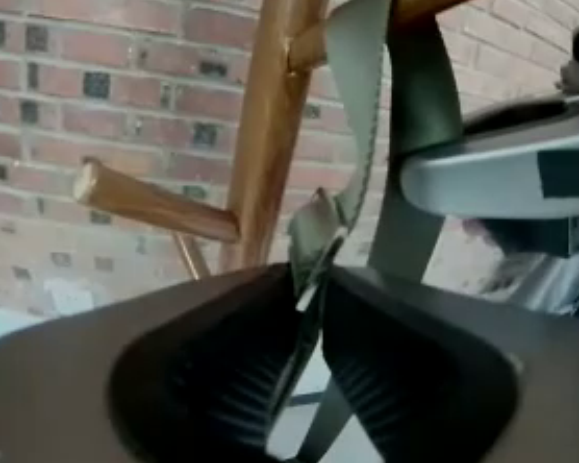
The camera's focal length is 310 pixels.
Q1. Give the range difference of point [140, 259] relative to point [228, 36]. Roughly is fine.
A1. 23 cm

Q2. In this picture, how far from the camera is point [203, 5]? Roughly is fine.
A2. 35 cm

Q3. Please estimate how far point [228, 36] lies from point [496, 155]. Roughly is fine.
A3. 43 cm

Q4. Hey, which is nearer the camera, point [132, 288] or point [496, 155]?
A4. point [496, 155]

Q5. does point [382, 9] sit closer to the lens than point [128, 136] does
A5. yes

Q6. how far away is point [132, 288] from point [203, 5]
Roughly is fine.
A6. 58 cm

